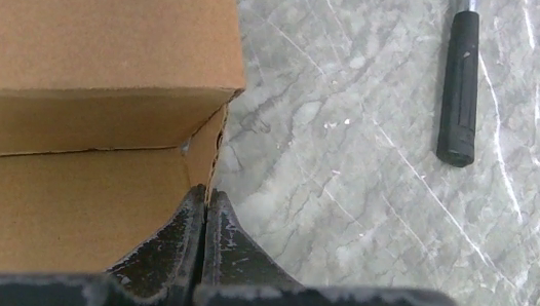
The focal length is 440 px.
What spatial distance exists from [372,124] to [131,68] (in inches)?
5.28

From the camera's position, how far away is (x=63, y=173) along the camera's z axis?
0.148 meters

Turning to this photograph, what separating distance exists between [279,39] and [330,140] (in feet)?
0.167

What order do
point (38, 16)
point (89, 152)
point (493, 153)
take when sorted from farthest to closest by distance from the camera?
point (493, 153) > point (89, 152) > point (38, 16)

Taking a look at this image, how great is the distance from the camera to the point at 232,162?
18.1 cm

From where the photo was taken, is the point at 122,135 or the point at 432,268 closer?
the point at 122,135

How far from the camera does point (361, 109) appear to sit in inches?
8.36

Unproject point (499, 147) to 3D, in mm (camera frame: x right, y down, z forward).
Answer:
(120, -3, 244)

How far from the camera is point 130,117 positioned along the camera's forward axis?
126mm

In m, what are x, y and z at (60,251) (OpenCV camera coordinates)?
(-0.070, 0.033, 0.143)

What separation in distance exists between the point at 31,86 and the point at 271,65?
117 millimetres

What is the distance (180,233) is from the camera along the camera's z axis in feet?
0.329

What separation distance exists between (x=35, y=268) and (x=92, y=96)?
70mm

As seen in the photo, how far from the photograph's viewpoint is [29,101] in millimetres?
101

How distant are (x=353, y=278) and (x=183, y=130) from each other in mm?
100

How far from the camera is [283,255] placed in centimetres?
18.3

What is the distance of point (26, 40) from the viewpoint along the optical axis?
98 mm

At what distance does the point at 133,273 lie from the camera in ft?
0.253

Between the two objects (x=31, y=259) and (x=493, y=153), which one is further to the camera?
(x=493, y=153)

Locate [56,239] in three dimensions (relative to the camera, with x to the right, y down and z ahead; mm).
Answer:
(-72, 29, 143)

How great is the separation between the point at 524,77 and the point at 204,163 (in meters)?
0.203

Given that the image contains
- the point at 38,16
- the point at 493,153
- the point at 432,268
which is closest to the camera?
the point at 38,16

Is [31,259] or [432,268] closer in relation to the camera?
[31,259]
